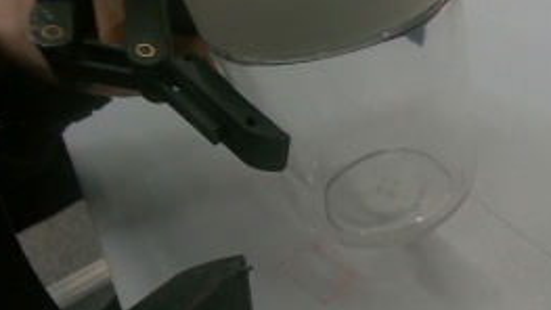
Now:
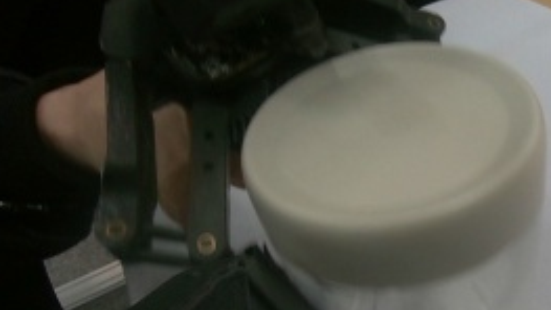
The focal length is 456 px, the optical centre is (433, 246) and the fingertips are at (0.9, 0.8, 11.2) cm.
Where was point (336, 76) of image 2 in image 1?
out of view
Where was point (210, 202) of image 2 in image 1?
[147, 11]
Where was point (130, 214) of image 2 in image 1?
[66, 20]
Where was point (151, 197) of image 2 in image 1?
[87, 12]
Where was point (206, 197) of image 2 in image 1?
[142, 6]
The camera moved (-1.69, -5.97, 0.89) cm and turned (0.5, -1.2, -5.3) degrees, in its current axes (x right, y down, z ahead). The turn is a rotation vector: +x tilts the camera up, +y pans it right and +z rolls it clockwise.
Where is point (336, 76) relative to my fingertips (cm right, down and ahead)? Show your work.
Match in image 1: out of view, so can't triangulate
Depth by eye ≈ 13.6 cm
Right of the camera = (x − centre x) × depth ÷ focal length = (336 − 433) × 13.6 ÷ 456 = -2.9 cm
Down from the camera = (y − centre y) × depth ÷ focal length = (76 − 246) × 13.6 ÷ 456 = -5.1 cm
Offset = (right, down, depth) − fingertips = (-2.9, -5.1, 13.6) − (0.9, 0.8, 11.2) = (-3.8, -5.9, 2.4) cm
Is that point where the fingertips would close? no
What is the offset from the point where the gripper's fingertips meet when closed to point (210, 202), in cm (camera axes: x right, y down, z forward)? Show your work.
Match in image 1: (147, 11)
Lens distortion: small
Without the rotation = (147, 11) rotated by (-0.5, 1.2, 5.3) degrees = (184, -6)
Disparity in y = -6 − 202 = -208 px
Pixels from centre = -6 − 246 = -252 px
Depth = (focal length × move down − pixels from centre × move ahead) ÷ disparity = (456 × (-5.97) − (-252) × 0.89) ÷ (-208) = (-2722.32 − (-224.28)) ÷ (-208) = -2498.04 ÷ (-208) = 12.0 cm
Right of the camera = (x − centre x) × depth ÷ focal length = (210 − 433) × 12.0 ÷ 456 = -5.9 cm
Down from the camera = (y − centre y) × depth ÷ focal length = (202 − 246) × 12.0 ÷ 456 = -1.2 cm
Offset = (right, down, depth) − fingertips = (-5.9, -1.2, 12.0) − (0.9, 0.8, 11.2) = (-6.8, -2.0, 0.8) cm
Is that point where the fingertips would close? no
